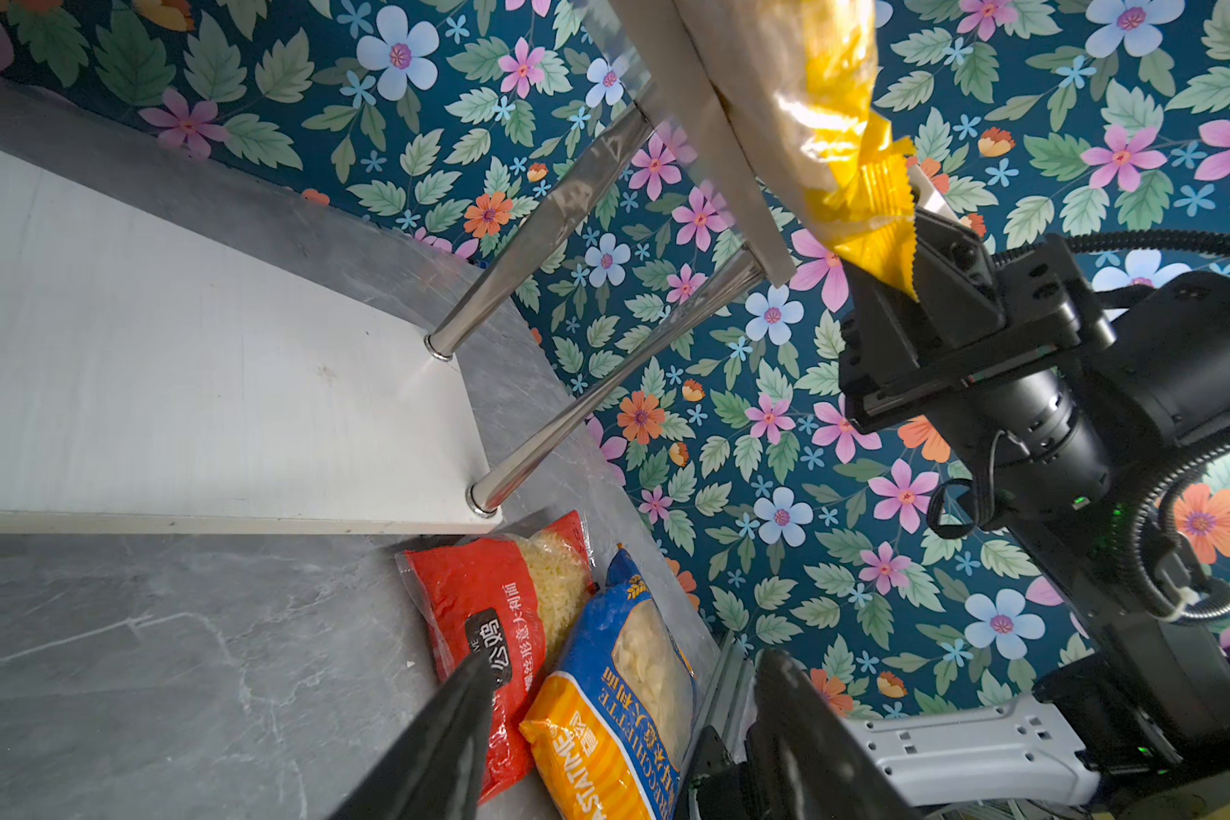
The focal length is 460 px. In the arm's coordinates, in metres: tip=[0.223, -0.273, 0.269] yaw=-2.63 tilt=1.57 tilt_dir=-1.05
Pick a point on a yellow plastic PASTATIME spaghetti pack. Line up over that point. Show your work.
Yellow plastic PASTATIME spaghetti pack: pixel (608, 724)
Going straight down, the gripper lands: below the image
Error right in the image ≈ 0.186 m
Error up in the image ≈ 0.154 m
Image right, in the arm's axes = (cos(yaw), sin(yaw)) = (cos(-2.63), sin(-2.63)) = (-0.872, -0.490)
Image up, in the arm's axes = (-sin(yaw), cos(yaw)) = (0.490, -0.872)
Move = error right × image right + error up × image up = 0.186 × (-0.872, -0.490) + 0.154 × (0.490, -0.872) = (-0.087, -0.225) m
New position = tip + move = (0.223, -0.273) + (-0.087, -0.225) = (0.136, -0.498) m
Length of the move = √((-0.087)² + (-0.225)²) = 0.241 m
Lined up before moving (within 0.02 m)? 0.241 ≥ 0.02, so no
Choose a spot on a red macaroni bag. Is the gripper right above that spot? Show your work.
Red macaroni bag: pixel (499, 590)
Going straight down, the gripper lands: below the image
Error right in the image ≈ 0.069 m
Error up in the image ≈ 0.201 m
Image right, in the arm's axes = (cos(yaw), sin(yaw)) = (cos(-2.63), sin(-2.63)) = (-0.872, -0.490)
Image up, in the arm's axes = (-sin(yaw), cos(yaw)) = (0.490, -0.872)
Move = error right × image right + error up × image up = 0.069 × (-0.872, -0.490) + 0.201 × (0.490, -0.872) = (0.038, -0.209) m
New position = tip + move = (0.223, -0.273) + (0.038, -0.209) = (0.261, -0.482) m
Length of the move = √(0.038² + (-0.209)²) = 0.212 m
Lined up (within 0.02 m)? 0.212 ≥ 0.02, so no
